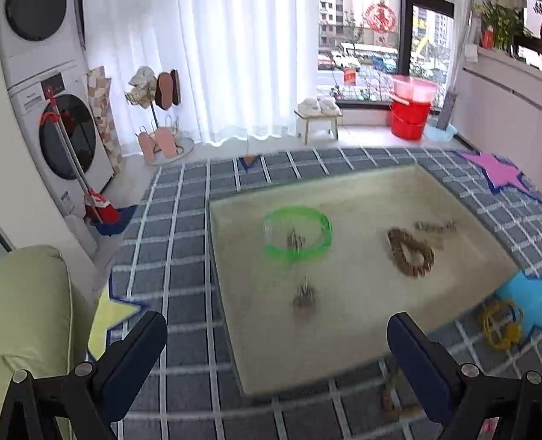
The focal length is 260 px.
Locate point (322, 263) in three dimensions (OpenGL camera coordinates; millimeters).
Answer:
(49, -41, -245)

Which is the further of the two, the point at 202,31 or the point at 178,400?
the point at 202,31

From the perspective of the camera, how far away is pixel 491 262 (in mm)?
219

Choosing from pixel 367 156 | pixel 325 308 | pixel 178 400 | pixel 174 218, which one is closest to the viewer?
pixel 178 400

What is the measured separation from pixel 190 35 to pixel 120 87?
24.26 inches

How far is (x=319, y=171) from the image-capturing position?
1.236 feet

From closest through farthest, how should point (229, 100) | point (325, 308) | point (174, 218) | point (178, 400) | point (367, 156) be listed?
point (178, 400)
point (325, 308)
point (174, 218)
point (367, 156)
point (229, 100)

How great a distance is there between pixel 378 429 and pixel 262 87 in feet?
5.92

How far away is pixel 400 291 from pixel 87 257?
1134 millimetres

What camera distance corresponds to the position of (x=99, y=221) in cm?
108.4

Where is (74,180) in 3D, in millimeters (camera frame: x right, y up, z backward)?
(-1082, 235, -1150)

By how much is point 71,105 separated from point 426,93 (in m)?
2.26

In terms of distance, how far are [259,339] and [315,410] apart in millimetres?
71

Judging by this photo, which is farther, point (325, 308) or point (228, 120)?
point (228, 120)

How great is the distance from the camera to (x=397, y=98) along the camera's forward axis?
5.194ft

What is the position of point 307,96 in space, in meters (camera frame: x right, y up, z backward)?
(0.248, 0.861, -1.677)

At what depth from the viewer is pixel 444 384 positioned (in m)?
0.05

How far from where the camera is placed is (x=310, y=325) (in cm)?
19.8

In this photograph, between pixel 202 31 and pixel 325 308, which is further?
pixel 202 31

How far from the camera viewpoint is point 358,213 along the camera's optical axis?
295 millimetres

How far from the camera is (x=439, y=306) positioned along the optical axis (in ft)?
0.64

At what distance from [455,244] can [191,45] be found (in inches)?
68.94

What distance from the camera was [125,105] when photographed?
1.54 m
